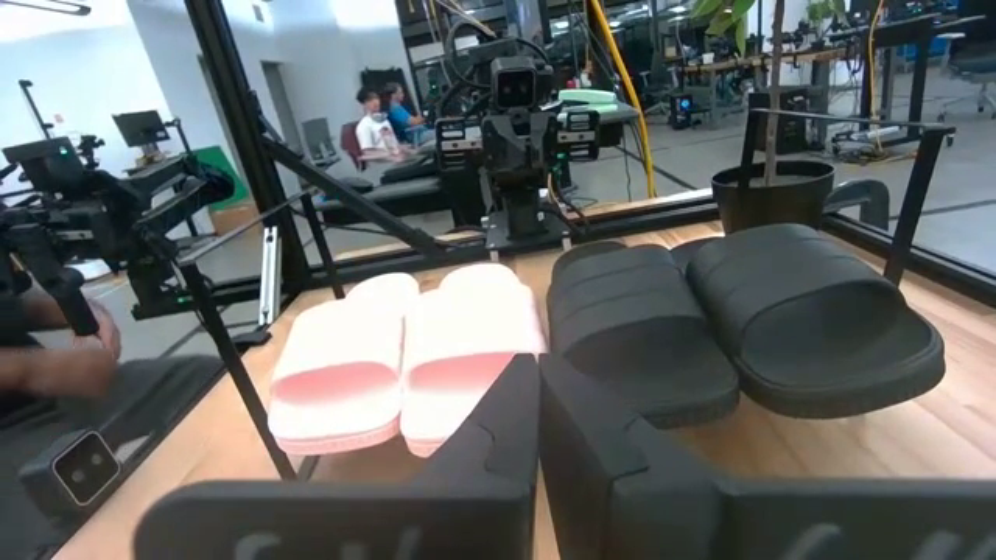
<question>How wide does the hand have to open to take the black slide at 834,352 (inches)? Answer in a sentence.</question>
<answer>The black slide at 834,352 is approximately 3.7 in in width.</answer>
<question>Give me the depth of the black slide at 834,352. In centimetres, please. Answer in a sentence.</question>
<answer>Relative to the camera, the black slide at 834,352 sits at a depth of 26.0 cm.</answer>
